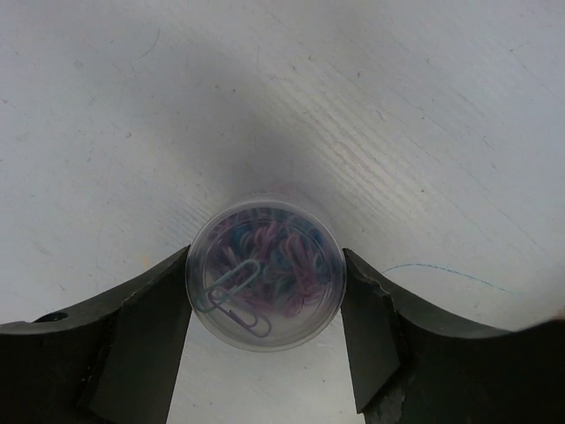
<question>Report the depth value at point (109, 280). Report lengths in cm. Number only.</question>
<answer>19.4</answer>
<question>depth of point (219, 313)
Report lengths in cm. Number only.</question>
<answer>13.6</answer>
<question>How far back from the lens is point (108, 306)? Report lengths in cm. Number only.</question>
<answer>8.3</answer>
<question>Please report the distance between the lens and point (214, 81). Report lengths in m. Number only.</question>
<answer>0.171</answer>
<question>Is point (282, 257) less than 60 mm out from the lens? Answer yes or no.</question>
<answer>No</answer>
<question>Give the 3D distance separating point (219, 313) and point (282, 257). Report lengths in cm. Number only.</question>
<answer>3.3</answer>
